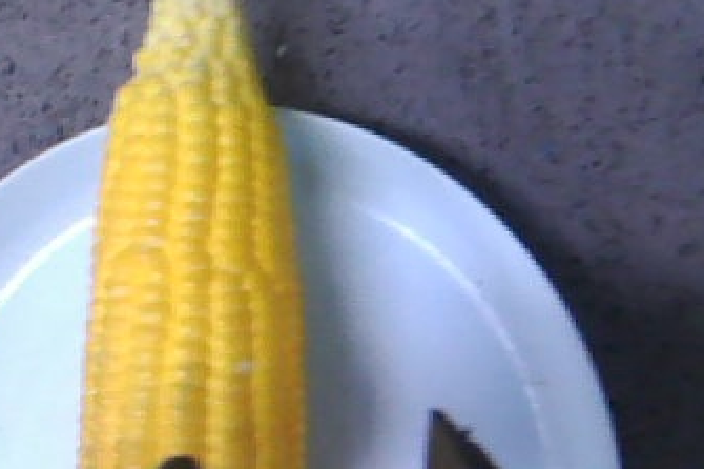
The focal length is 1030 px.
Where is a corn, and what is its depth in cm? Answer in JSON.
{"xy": [194, 352], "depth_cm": 20.1}
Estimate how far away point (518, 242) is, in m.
0.22
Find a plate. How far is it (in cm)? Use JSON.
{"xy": [431, 310], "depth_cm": 24.0}
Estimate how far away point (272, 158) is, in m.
0.21
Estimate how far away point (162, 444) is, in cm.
19.8
